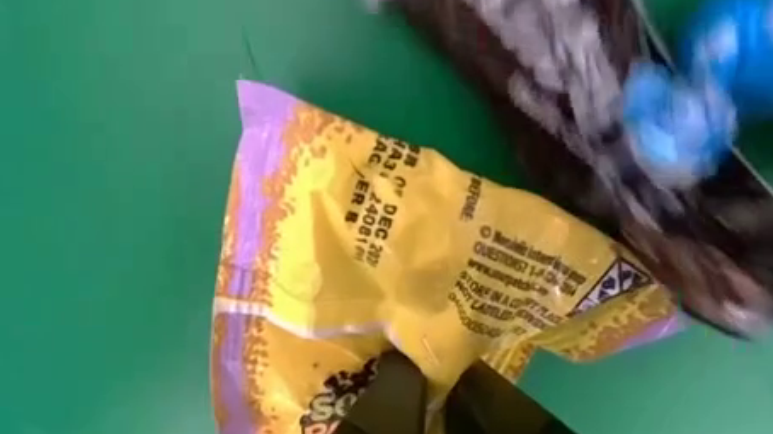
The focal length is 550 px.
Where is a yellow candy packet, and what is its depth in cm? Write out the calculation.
Position in the image: (390, 252)
Endpoints: (217, 279), (675, 331)
Size in the image = √((675 − 217)² + (331 − 279)²) = 461 px
Real size ≈ 7.8 cm
Depth = focal length × real size ÷ size in the image = 550 × 7.8 ÷ 461 = 9.3 cm
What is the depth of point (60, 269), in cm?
10.1
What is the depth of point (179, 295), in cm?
10.1
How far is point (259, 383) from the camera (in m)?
0.096
